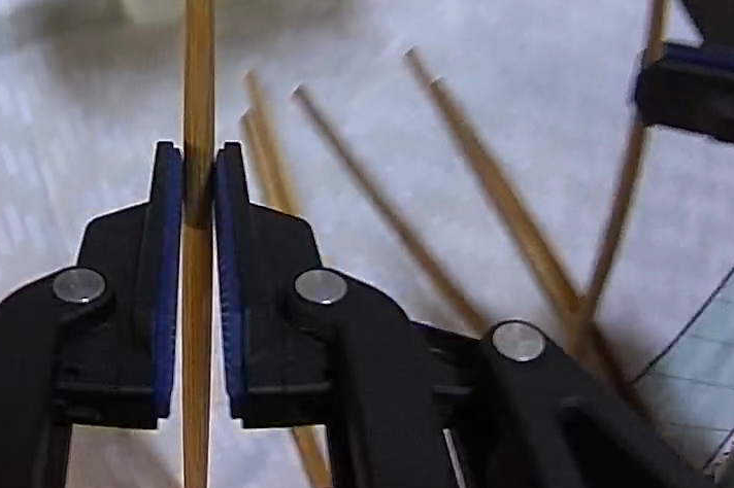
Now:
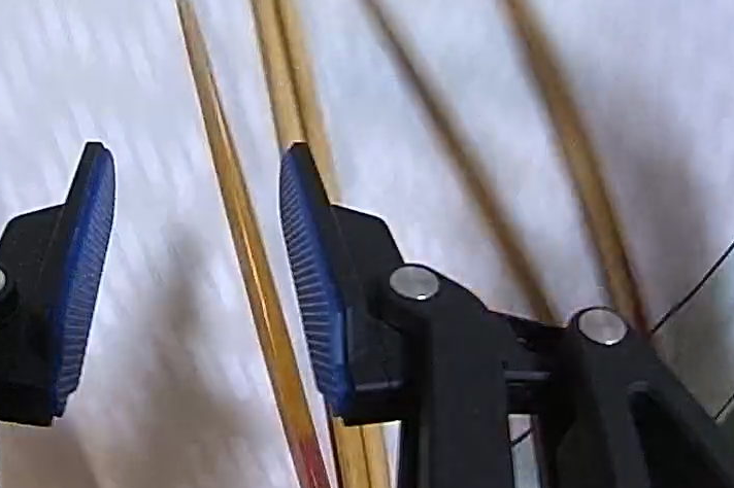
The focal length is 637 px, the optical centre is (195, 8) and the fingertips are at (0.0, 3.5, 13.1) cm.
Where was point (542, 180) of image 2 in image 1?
[506, 275]
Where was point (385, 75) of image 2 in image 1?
[364, 215]
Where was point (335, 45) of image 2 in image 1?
[322, 197]
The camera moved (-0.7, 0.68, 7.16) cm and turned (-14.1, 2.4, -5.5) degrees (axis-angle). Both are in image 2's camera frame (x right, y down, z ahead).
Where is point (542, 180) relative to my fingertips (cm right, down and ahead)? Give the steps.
In image 1: (506, 275)
Lens distortion: large, but it mostly cancels out here
Without the rotation = (506, 275) rotated by (14.1, -2.4, 5.5) degrees = (436, 126)
Disparity in x = 436 - 542 = -106 px
Pixels from centre = 436 - 195 = 241 px
Depth = (focal length * move right - pixels from centre * move ahead) / disparity = (637 * (-0.7) - 241 * 7.16) / (-106) = (-445.9 - 1725.56) / (-106) = -2171.46 / (-106) = 20.5 cm
Right of the camera ~ 12.9 cm
Down from the camera ~ 6.4 cm
From the fingertips = (right, down, depth) - fingertips = (12.9, 6.4, 20.5) - (0.0, 3.5, 13.1) = (12.9, 2.9, 7.4) cm
Is that point where the fingertips would close? no
